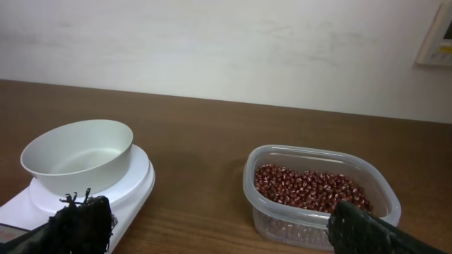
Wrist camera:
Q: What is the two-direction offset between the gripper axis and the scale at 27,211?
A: 230 mm left and 129 mm down
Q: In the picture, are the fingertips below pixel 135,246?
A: no
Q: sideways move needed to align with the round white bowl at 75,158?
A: 210 mm left
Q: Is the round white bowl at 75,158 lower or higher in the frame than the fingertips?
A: higher
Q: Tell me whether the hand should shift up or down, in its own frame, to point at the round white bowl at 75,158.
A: down
